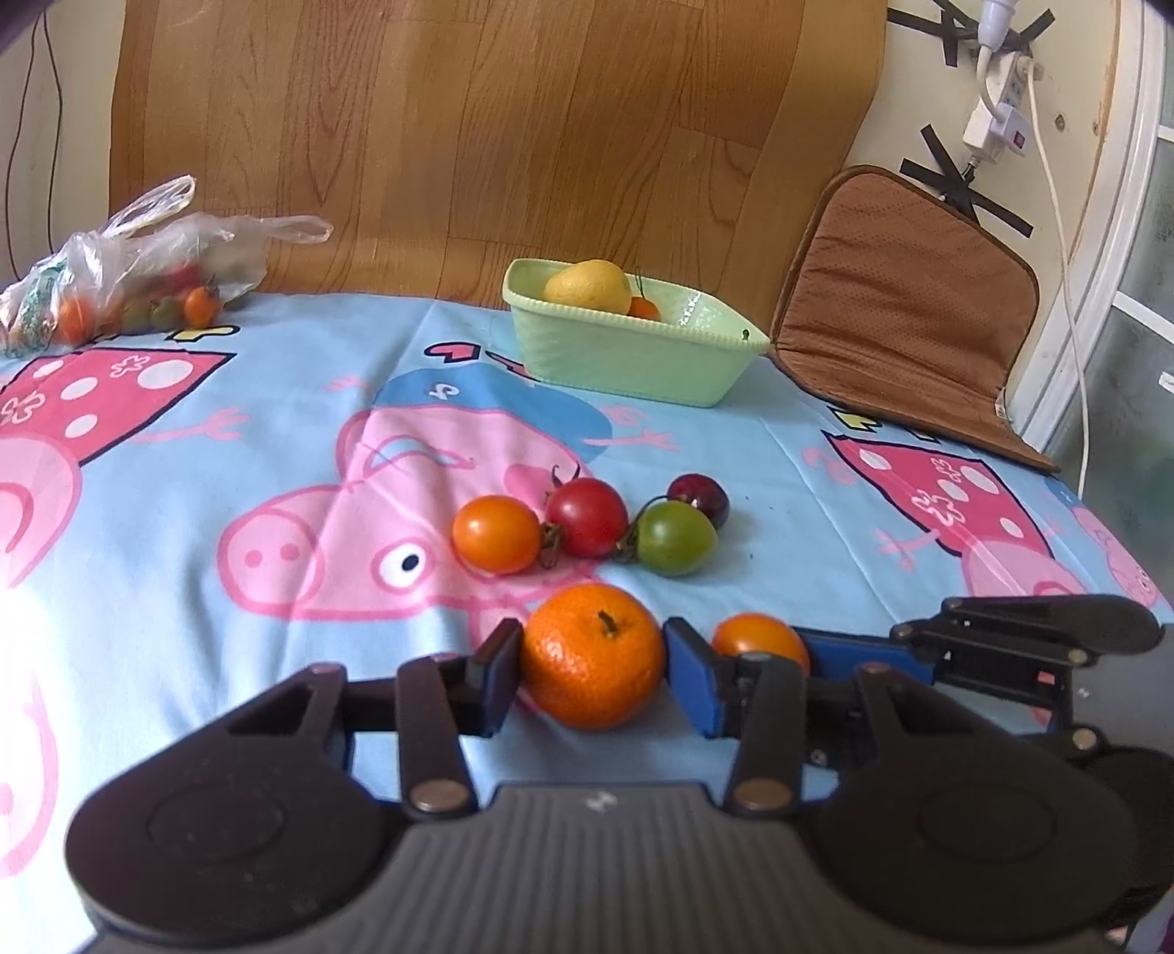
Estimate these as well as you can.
The brown cushion at (910, 309) and the dark cherry at (699, 497) sit about 18.6 inches from each other.
The orange tomato at (496, 534) and the green tomato at (676, 538) sit about 2.6 inches from each other.
The red tomato at (588, 516) and the lemon at (589, 287) sit about 9.3 inches from each other.
The image puts the green basket at (632, 351) at a depth of 12.4 inches.
Edge to edge, the green tomato at (676, 538) spans 1.3 inches.
